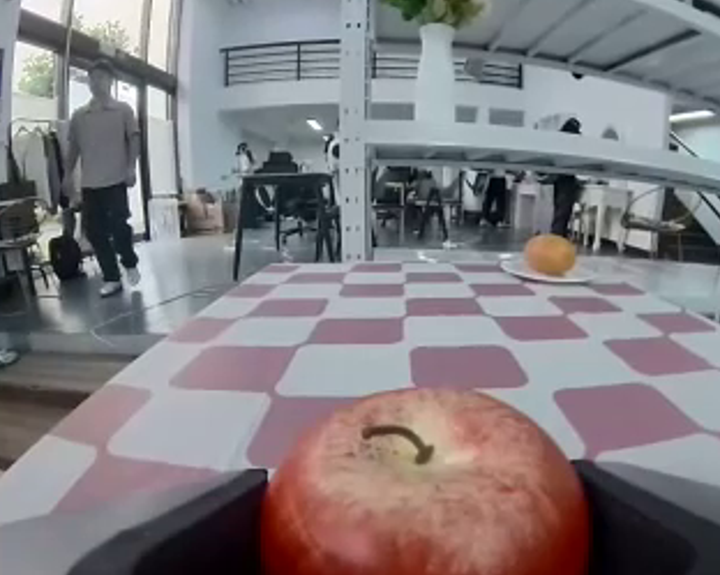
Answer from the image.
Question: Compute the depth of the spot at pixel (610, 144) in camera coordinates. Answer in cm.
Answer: Measured from the camera, the spot at pixel (610, 144) is 65.6 cm away.

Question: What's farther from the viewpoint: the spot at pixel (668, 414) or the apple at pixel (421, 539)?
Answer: Seen from the camera, of the spot at pixel (668, 414) and the apple at pixel (421, 539) the further one is the spot at pixel (668, 414).

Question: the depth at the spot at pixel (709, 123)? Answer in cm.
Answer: Along the camera's viewing axis, the spot at pixel (709, 123) is 332.6 cm out.

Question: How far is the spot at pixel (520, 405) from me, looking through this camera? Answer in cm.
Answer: In this image, the depth of the spot at pixel (520, 405) is roughly 19.1 cm.

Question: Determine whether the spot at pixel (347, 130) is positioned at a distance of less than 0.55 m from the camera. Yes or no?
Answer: no

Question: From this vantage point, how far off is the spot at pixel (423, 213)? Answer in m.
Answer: Looking through the camera, the spot at pixel (423, 213) is about 4.663 m away.

